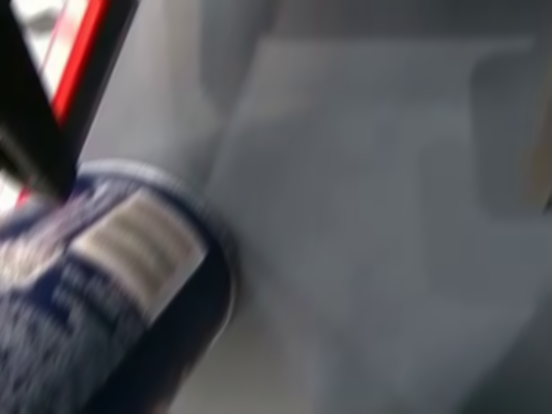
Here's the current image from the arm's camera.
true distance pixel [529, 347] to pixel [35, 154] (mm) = 141
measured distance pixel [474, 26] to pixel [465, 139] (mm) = 29
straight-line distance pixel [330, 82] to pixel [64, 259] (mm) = 75
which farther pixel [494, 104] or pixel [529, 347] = pixel [529, 347]
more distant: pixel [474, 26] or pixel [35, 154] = pixel [474, 26]
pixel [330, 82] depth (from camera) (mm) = 153
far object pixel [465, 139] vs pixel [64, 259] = pixel [465, 139]
